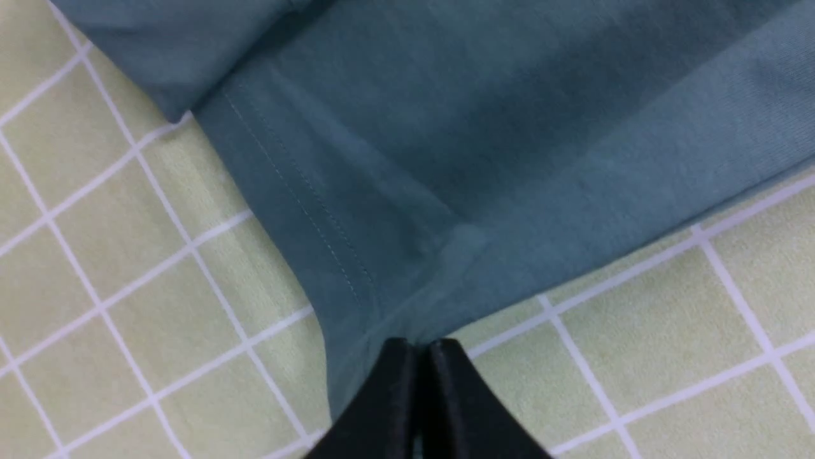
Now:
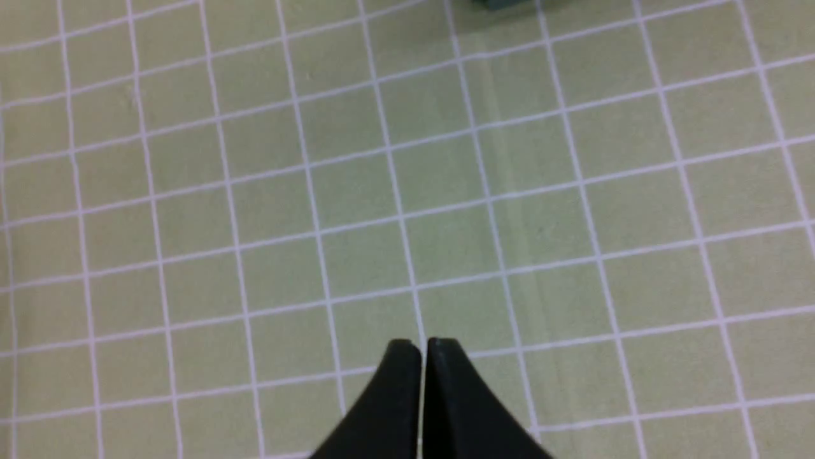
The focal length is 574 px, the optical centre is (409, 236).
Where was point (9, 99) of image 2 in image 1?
out of view
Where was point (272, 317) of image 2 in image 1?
out of view
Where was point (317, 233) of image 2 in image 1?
out of view
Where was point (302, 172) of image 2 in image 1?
out of view
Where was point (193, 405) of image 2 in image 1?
out of view
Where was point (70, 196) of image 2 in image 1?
out of view
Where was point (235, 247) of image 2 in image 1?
out of view
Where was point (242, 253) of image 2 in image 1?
out of view
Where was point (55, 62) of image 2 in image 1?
out of view
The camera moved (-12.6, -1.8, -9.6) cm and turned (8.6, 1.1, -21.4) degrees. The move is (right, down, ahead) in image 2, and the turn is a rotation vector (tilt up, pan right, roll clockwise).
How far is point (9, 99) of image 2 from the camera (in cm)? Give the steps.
In image 1: out of view, so can't triangulate
Estimated depth ≈ 36.0 cm
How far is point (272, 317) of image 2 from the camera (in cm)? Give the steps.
In image 1: out of view, so can't triangulate
Estimated depth ≈ 31.3 cm
